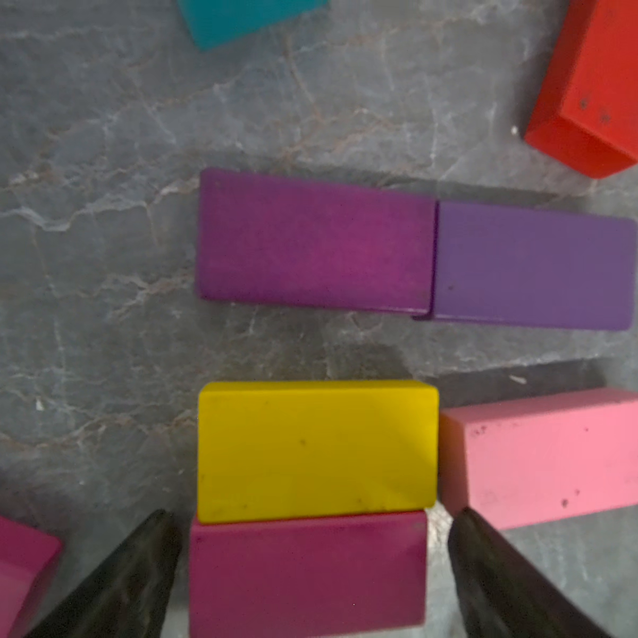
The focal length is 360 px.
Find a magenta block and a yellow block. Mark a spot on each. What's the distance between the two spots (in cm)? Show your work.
Magenta block: at (307, 574), depth ≈ 8.8 cm
Yellow block: at (317, 450), depth ≈ 8.8 cm
Gap in the image plane ≈ 2.9 cm
Depth gap = 8.8 − 8.8 = 0.0 cm
Total distance = √(gap in the image plane² + depth gap²) = √(2.9² + 0.0²) = 2.9 cm
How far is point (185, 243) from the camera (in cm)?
9.6
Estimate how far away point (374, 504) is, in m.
0.09
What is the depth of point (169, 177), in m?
0.10
